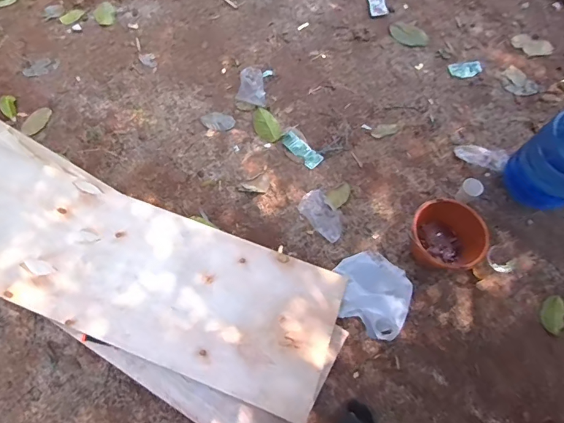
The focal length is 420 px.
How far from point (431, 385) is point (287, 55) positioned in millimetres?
1413

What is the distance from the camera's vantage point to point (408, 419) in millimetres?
1351

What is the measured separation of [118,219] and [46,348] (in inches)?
19.26

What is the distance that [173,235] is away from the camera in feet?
4.782

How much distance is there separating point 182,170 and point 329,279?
0.703 m

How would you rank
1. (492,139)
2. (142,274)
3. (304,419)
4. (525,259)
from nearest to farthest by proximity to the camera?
(304,419) → (142,274) → (525,259) → (492,139)

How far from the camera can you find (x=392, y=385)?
1.386m

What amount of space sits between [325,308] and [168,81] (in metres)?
1.142

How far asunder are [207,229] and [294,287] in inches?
14.36

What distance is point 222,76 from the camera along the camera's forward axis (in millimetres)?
1804

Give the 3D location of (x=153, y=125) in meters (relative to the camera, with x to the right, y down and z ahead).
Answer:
(-0.528, -0.353, 1.677)

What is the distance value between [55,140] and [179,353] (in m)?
0.995

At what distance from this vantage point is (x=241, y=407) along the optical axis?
49.95 inches

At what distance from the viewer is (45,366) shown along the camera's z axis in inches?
52.77

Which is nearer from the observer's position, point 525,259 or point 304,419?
point 304,419

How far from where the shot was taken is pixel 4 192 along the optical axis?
145.3 centimetres

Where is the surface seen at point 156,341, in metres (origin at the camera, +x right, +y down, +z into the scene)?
(-0.396, 0.409, 1.297)

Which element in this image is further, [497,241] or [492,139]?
[492,139]

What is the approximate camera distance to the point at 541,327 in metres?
1.515

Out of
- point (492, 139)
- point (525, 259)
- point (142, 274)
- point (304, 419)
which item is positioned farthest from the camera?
point (492, 139)

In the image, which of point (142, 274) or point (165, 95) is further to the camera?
point (165, 95)

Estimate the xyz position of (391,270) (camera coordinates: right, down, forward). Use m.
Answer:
(0.373, 0.201, 1.481)

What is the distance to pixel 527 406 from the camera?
141.6cm
